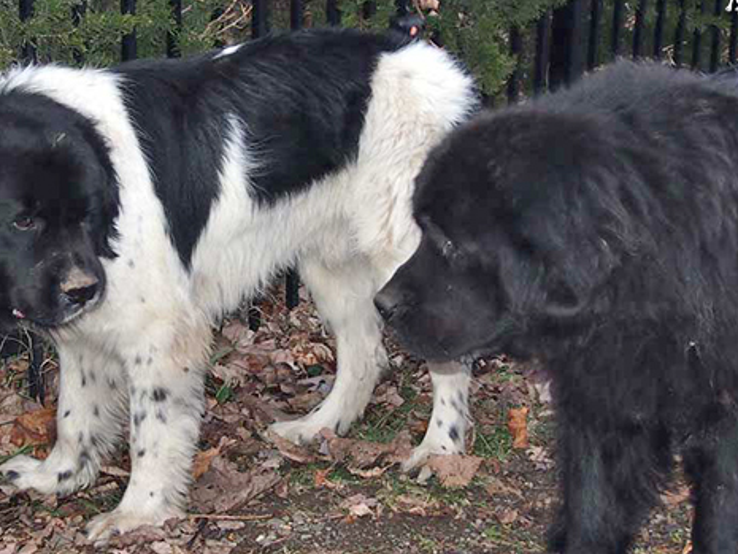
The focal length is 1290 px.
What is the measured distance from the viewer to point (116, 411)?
14.8 ft

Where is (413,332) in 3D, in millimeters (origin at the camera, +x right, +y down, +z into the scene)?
(117, 147, 3393)

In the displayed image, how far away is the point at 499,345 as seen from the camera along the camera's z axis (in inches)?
132

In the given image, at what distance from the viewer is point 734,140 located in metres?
3.23

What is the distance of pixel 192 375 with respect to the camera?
14.0ft

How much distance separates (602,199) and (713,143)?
402 mm

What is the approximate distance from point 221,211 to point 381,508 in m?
1.14

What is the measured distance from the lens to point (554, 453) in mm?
3789

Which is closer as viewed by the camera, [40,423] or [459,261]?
[459,261]

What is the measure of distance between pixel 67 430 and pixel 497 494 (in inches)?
59.0

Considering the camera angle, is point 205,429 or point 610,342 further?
point 205,429

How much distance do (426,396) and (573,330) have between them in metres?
2.03

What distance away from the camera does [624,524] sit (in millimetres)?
3818

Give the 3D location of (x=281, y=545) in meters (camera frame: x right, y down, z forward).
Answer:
(-0.28, 0.86, 4.12)

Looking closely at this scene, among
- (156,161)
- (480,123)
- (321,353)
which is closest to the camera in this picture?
(480,123)

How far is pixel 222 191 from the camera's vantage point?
433 centimetres

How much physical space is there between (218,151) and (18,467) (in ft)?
4.26

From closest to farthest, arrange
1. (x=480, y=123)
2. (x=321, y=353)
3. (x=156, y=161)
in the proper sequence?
(x=480, y=123) → (x=156, y=161) → (x=321, y=353)

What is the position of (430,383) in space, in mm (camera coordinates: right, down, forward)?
(255, 439, 5299)

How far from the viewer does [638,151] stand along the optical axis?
10.2ft

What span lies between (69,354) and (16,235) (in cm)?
74

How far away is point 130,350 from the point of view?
4.16 meters
